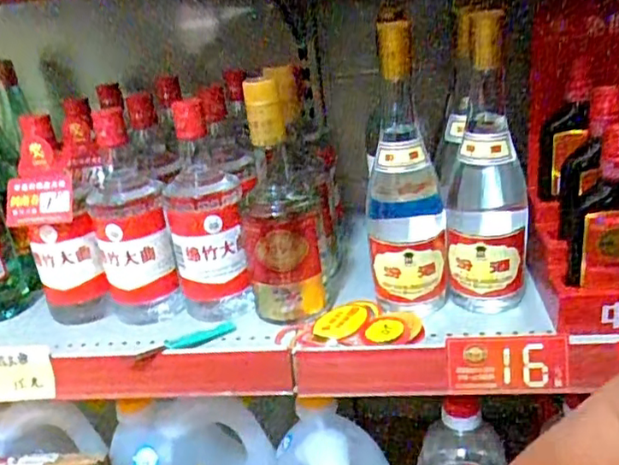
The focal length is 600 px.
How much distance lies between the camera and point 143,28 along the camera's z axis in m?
0.665

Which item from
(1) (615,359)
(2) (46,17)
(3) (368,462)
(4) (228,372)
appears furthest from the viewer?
(2) (46,17)

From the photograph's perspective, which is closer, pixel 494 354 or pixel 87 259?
pixel 494 354

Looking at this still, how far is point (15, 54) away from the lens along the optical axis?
2.652 feet

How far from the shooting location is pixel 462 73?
565mm

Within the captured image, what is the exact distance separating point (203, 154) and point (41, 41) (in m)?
0.337

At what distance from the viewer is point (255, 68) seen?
63.3cm

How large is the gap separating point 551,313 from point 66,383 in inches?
18.45

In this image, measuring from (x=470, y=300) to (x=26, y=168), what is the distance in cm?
45.9

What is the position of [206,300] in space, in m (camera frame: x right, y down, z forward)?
(-0.107, 0.071, 0.627)

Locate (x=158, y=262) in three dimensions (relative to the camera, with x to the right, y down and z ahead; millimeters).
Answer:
(-153, 31, 609)

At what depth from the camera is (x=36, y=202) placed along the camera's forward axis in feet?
1.955

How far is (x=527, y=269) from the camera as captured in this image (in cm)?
56.1

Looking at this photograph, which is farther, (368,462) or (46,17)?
(46,17)

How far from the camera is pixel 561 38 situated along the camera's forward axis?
0.487m

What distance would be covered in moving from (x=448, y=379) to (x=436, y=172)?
193 mm

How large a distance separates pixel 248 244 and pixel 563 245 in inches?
11.72

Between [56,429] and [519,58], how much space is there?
25.26 inches

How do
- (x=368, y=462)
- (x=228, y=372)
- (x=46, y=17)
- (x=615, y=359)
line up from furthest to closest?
(x=46, y=17) → (x=368, y=462) → (x=228, y=372) → (x=615, y=359)

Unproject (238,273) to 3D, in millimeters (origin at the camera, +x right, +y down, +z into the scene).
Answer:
(-72, 41, 609)

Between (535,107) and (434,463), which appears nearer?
(535,107)

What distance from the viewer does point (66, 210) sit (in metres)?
0.587

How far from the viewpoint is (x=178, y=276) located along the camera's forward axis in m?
0.617
